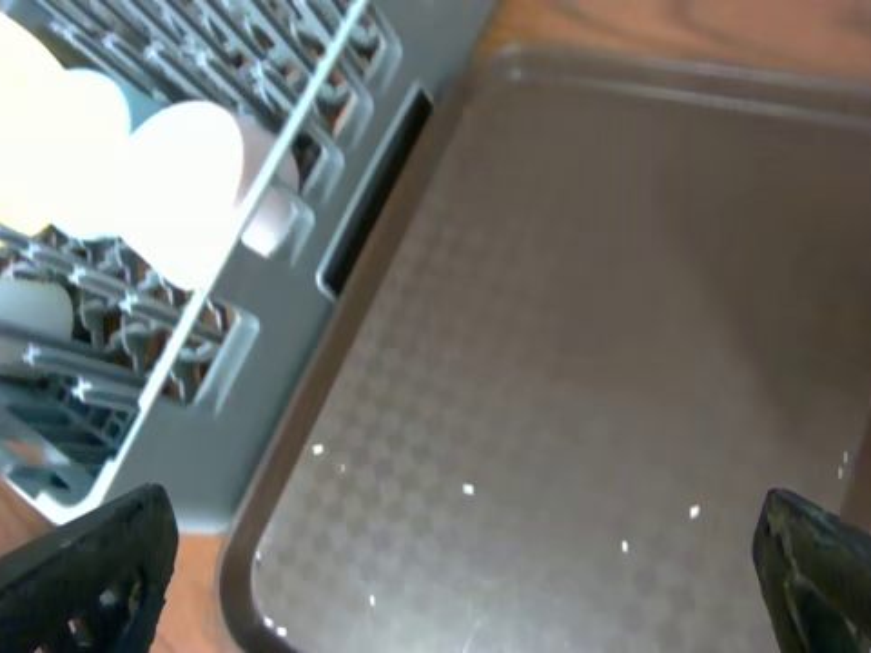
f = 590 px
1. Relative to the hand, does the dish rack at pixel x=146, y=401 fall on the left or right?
left
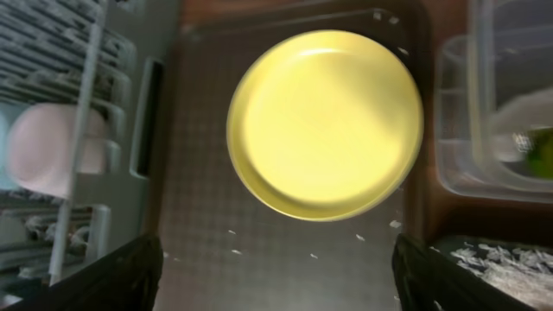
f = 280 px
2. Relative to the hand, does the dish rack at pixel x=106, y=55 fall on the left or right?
left
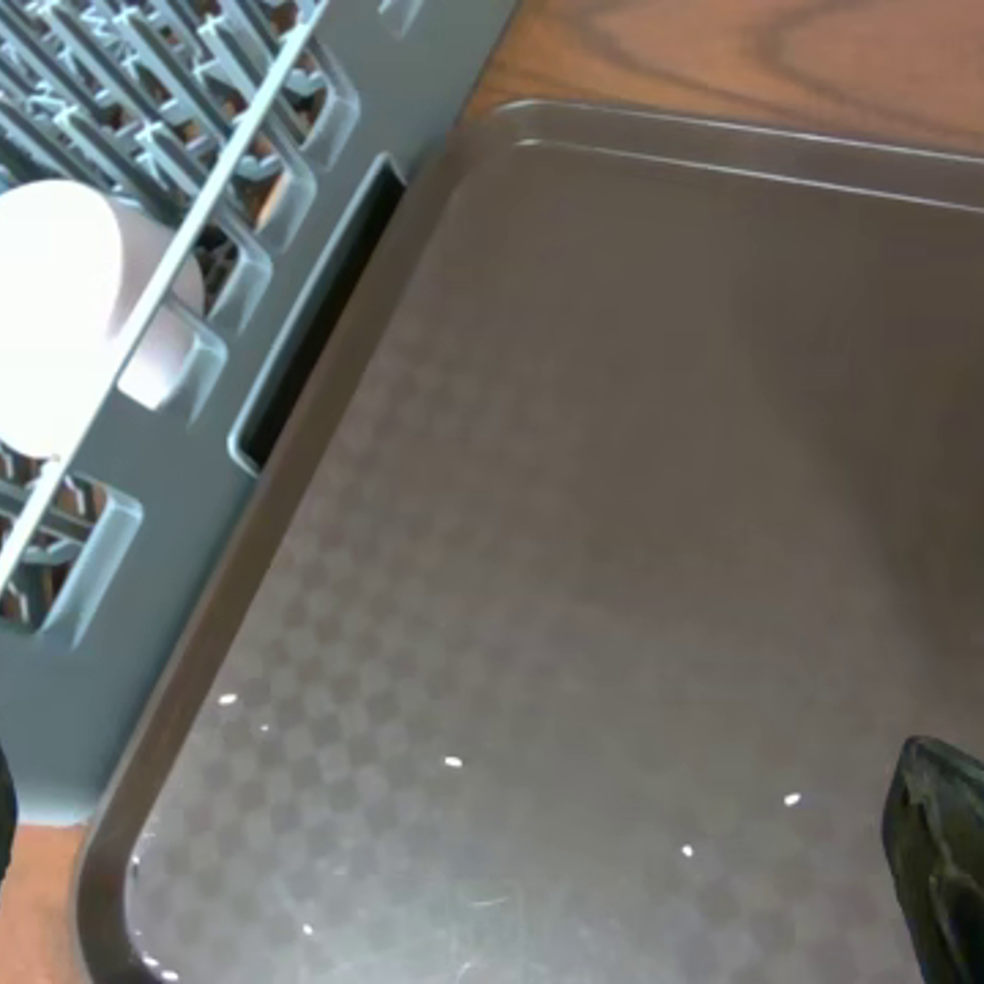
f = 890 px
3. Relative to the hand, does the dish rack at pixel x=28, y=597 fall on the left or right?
left
